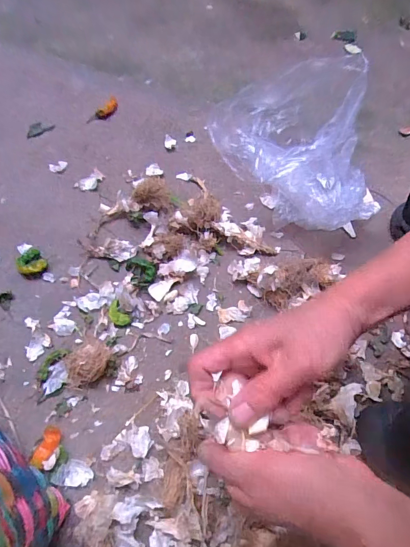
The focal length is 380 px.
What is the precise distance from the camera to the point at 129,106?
67.6 centimetres

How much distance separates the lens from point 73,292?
53.1cm

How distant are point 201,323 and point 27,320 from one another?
0.767 ft

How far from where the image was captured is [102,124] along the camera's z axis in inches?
25.82

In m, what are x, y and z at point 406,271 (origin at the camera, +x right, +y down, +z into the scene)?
(0.147, -0.001, 0.272)

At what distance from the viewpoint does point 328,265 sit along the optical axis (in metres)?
0.54

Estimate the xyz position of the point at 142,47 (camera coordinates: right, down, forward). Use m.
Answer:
(-0.134, -0.488, 0.818)

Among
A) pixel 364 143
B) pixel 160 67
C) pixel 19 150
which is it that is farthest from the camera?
pixel 160 67

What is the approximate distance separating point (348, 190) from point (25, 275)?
47.9cm

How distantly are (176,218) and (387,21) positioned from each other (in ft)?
2.50

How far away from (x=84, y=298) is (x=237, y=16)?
2.506 feet

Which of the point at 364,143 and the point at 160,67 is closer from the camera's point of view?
the point at 364,143

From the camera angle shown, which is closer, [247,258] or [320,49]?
[247,258]

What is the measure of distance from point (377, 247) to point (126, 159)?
1.401 feet

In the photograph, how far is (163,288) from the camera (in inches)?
21.08

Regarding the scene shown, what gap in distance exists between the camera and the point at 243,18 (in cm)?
88.1

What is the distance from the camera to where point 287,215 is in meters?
0.56

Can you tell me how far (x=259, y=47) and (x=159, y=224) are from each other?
1.846 feet

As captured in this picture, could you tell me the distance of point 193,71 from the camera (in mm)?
823

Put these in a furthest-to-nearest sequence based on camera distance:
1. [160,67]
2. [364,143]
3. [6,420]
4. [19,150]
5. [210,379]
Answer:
[160,67] → [364,143] → [19,150] → [6,420] → [210,379]

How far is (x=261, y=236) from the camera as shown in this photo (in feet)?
1.80

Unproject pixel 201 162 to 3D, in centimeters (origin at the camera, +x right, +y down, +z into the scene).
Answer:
(-0.6, -18.8, 64.0)

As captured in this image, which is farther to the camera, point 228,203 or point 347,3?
point 347,3
